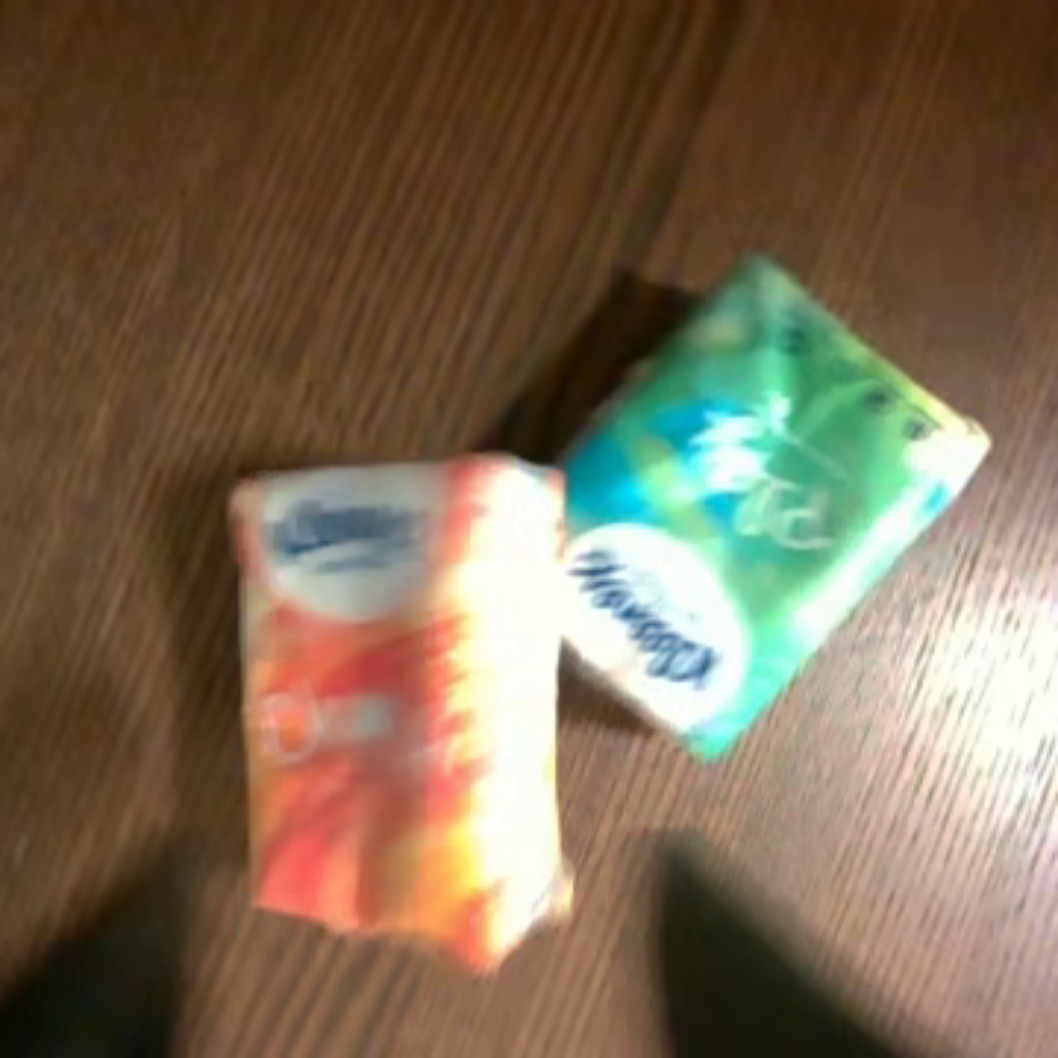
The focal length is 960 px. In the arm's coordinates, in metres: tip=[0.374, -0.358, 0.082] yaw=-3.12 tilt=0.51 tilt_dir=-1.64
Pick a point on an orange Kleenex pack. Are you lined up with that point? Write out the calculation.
Orange Kleenex pack: pixel (401, 556)
Spot straight below the gripper: (397, 778)
Gap right in the image ≈ 0.001 m
Gap up in the image ≈ 0.034 m
Image right, in the arm's axes = (cos(yaw), sin(yaw)) = (cos(-3.12), sin(-3.12)) = (-1.000, -0.022)
Image up, in the arm's axes = (-sin(yaw), cos(yaw)) = (0.022, -1.000)
Move = gap right × image right + gap up × image up = 0.001 × (-1.000, -0.022) + 0.034 × (0.022, -1.000) = (0.000, -0.034) m
Target = tip + move = (0.374, -0.358) + (0.000, -0.034) = (0.374, -0.392) m
Distance to move = √(0.000² + (-0.034)²) = 0.034 m
Lined up (within 0.02 m)? 0.034 ≥ 0.02, so no
